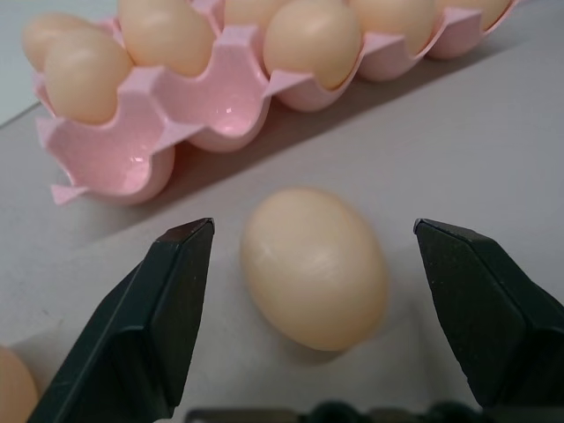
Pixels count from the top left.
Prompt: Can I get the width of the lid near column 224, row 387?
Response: This photo doesn't show any lid.

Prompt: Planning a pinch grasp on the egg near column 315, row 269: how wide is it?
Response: I'd put it at 3.7 centimetres.

